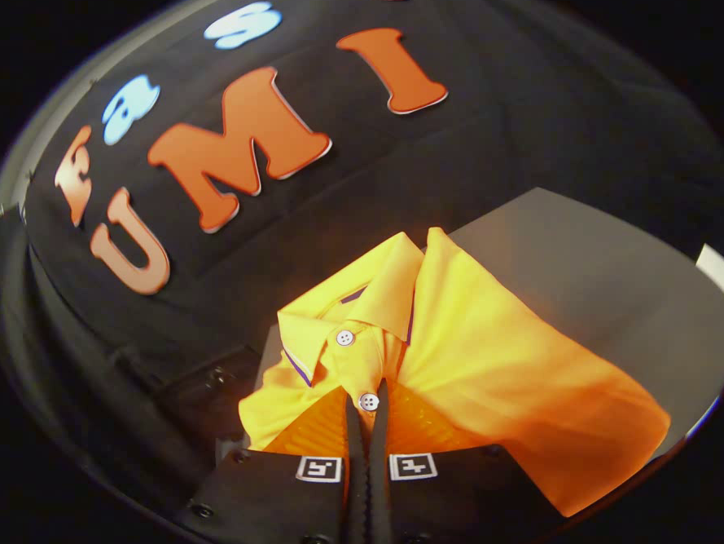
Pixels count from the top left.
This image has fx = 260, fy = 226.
[request] Would you say the point at (x=554, y=119) sits under 21 centimeters away from the camera? (Y/N)
[reply] N
[request] The point at (x=277, y=134) and the point at (x=419, y=161): which is further from the camera?
[reply] the point at (x=419, y=161)
[request] What's the camera's distance to the point at (x=378, y=148)?
[reply] approximately 55.9 centimeters
